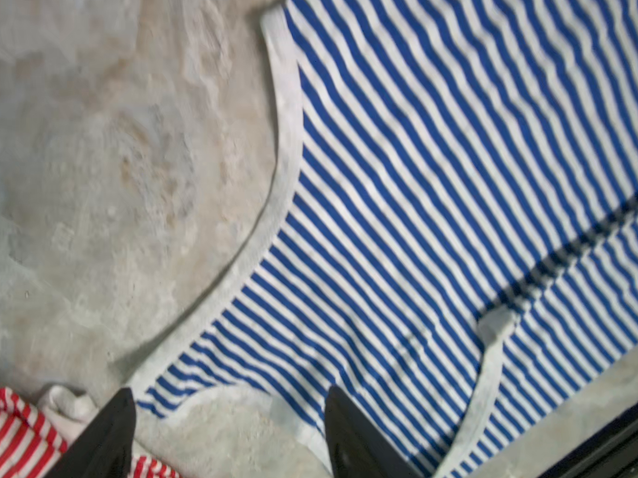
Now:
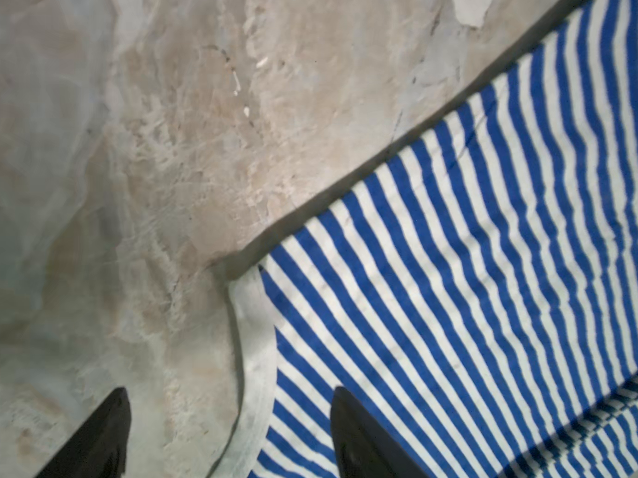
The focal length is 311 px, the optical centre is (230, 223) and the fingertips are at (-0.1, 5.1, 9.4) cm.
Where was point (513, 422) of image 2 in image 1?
[539, 208]
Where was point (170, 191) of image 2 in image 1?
out of view
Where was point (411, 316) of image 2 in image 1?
[414, 69]
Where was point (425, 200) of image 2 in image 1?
out of view
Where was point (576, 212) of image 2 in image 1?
out of view
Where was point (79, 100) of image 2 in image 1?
out of view
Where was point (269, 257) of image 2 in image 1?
out of view
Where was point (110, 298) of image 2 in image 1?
[178, 44]
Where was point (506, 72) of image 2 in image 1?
out of view
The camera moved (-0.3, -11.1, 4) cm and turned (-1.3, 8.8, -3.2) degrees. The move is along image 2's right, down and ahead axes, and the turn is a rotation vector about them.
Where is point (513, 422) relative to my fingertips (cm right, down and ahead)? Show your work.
Same point in image 1: (539, 208)
Lens distortion: small
Corrected for the turn = (539, 208) rotated by (1.3, -8.8, 3.2) degrees = (457, 217)
Parallax in y = 217 − 422 = -205 px
Pixels from centre = 217 − 223 = -6 px
Depth = (focal length × move down − pixels from centre × move ahead) / parallax = (311 × (-11.1) − (-6) × 4) / (-205) = (-3452.1 − (-24)) / (-205) = -3428.1 / (-205) = 16.7 cm
Right of the camera ≈ 15.3 cm
Down from the camera ≈ 10.0 cm
Offset = (right, down, depth) − fingertips = (15.3, 10.0, 16.7) − (-0.1, 5.1, 9.4) = (15.4, 4.9, 7.3) cm
Would the fingertips close on that exact spot? no
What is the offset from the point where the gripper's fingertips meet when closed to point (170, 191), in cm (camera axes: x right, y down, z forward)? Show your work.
Same point in image 1: out of view, so can't triangulate
Depth ≈ 9.7 cm
Right of the camera = (x − centre x) × depth / focal length = (170 − 230) × 9.7 / 311 = -1.9 cm
Down from the camera = (y − centre y) × depth / focal length = (191 − 223) × 9.7 / 311 = -1.0 cm
Offset = (right, down, depth) − fingertips = (-1.9, -1.0, 9.7) − (-0.1, 5.1, 9.4) = (-1.8, -6.1, 0.3) cm
Would the fingertips close on that exact spot? no
